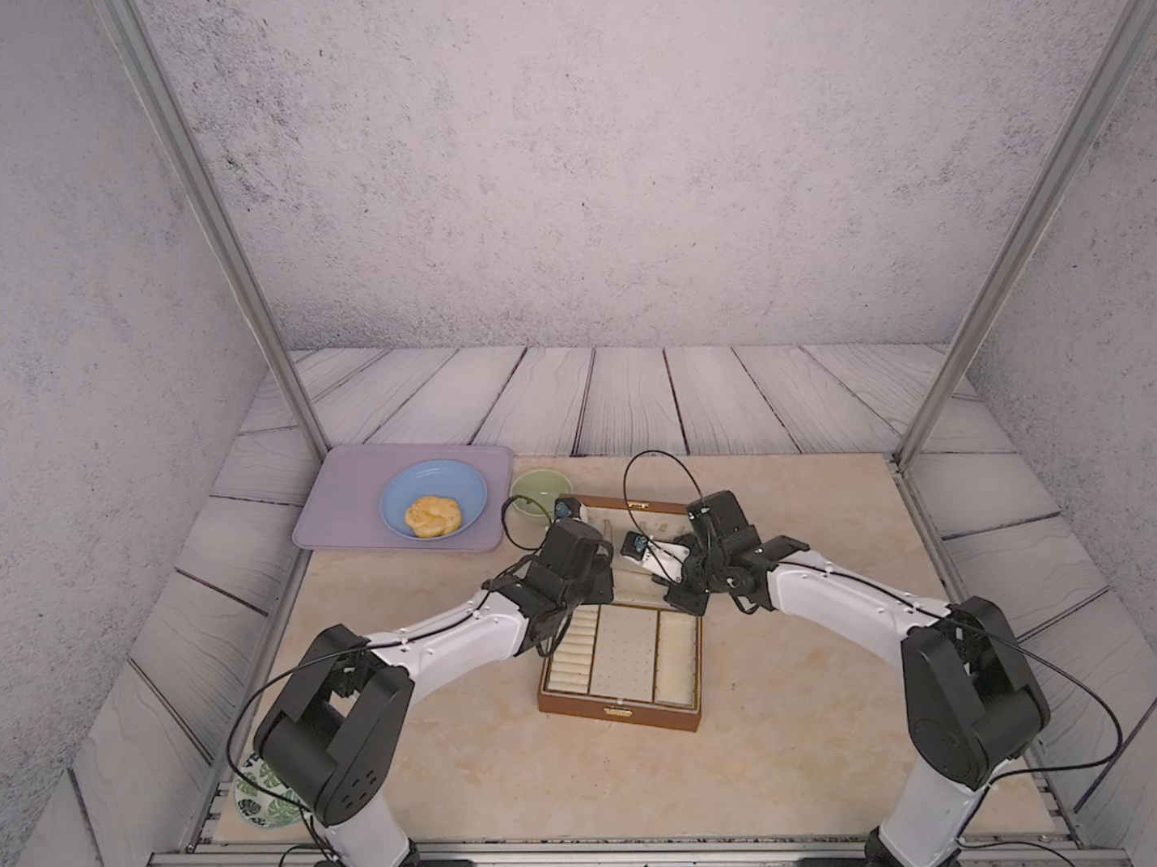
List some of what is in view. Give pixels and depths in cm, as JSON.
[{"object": "thin silver jewelry chain", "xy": [459, 711], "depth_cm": 90.3}, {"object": "blue plate", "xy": [428, 476], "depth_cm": 119.0}, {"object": "yellow bread pastry", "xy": [430, 516], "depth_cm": 109.6}, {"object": "lavender rectangular tray", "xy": [357, 476], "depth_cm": 120.5}]
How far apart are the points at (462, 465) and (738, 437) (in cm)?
55.6
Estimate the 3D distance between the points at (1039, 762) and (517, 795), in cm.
76.2
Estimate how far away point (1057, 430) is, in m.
0.880
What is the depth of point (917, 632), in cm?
50.6
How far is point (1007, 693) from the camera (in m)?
0.495
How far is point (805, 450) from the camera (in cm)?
126.3
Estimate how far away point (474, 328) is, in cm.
105.2
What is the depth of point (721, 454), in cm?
126.1
